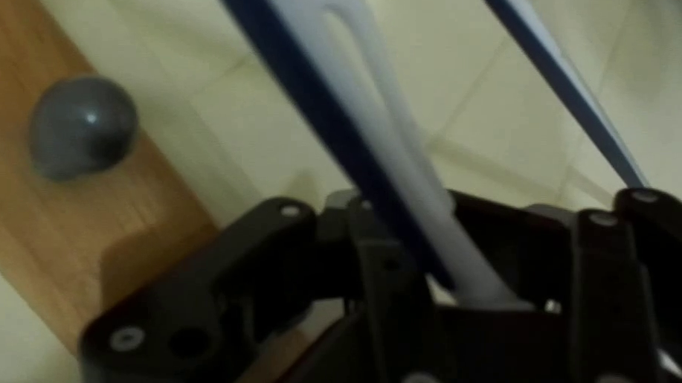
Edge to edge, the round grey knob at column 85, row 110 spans 21 mm.
